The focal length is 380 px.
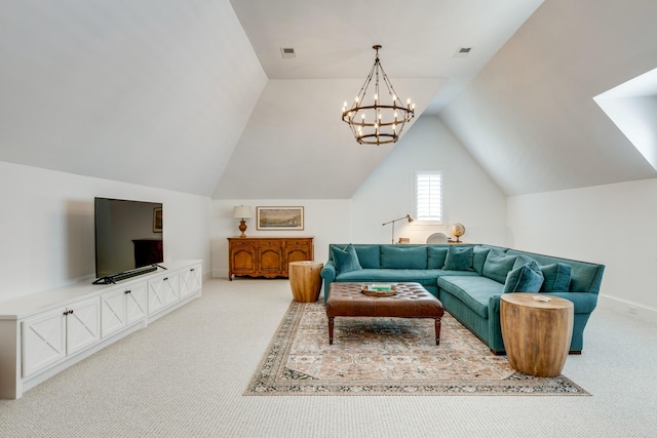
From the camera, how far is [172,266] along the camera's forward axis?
5.56m

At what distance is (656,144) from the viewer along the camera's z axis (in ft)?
14.6

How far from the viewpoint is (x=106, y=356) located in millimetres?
3645

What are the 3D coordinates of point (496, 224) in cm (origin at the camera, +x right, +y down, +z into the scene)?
(376, 11, 856)

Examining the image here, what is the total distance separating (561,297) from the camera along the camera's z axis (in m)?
3.54

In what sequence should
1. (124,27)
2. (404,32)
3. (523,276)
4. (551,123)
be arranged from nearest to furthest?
1. (124,27)
2. (523,276)
3. (404,32)
4. (551,123)

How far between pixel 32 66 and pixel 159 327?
9.94ft

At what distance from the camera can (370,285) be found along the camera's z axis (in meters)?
4.60

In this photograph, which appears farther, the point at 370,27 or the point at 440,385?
the point at 370,27

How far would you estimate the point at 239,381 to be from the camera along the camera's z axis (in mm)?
3098

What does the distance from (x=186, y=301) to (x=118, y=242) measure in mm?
1794

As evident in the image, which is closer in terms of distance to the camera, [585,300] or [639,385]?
[639,385]

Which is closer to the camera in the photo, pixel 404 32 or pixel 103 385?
pixel 103 385

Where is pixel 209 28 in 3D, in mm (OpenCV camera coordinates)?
(-1217, -1960, 3926)

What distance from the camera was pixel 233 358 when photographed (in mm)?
3588

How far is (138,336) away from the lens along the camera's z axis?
4.23 metres

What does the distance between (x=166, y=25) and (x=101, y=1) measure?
0.75m

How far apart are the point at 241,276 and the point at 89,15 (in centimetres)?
597

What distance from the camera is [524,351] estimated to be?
313 centimetres

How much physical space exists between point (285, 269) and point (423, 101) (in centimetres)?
411

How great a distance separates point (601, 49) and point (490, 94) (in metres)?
2.27

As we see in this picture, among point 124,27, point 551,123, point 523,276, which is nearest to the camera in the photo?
point 124,27

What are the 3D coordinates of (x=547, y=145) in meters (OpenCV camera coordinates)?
(3.38, -1.14, 5.89)
